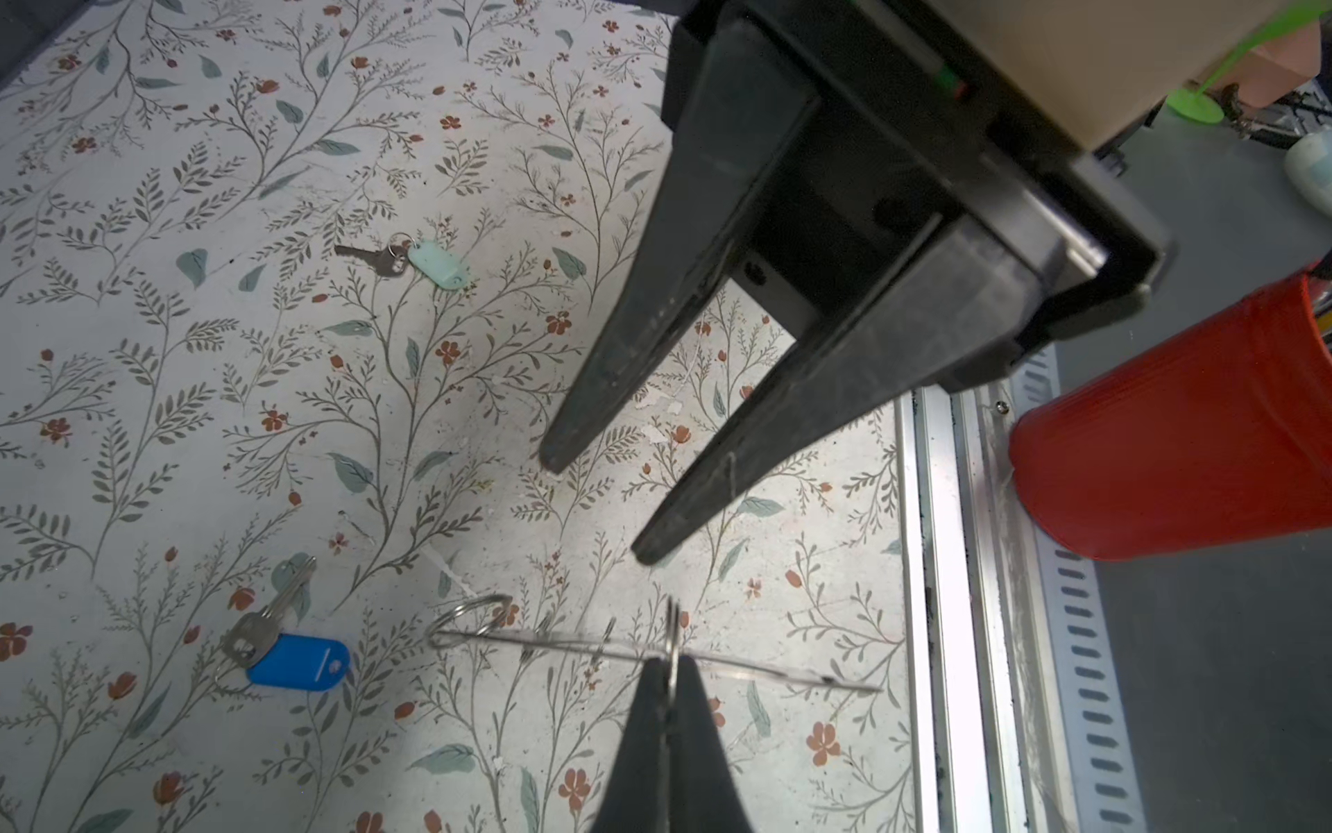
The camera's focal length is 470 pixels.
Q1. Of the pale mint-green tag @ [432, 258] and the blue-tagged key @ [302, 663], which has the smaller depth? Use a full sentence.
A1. When the pale mint-green tag @ [432, 258] and the blue-tagged key @ [302, 663] are compared by distance to the camera, the closer is the blue-tagged key.

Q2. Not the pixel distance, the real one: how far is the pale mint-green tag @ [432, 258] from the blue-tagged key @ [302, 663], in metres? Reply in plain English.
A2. Straight-line distance, the pale mint-green tag @ [432, 258] to the blue-tagged key @ [302, 663]: 0.248 metres.

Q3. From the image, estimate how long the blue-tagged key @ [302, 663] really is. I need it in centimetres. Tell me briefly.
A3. The estimated length of the blue-tagged key @ [302, 663] is 4.2 centimetres.

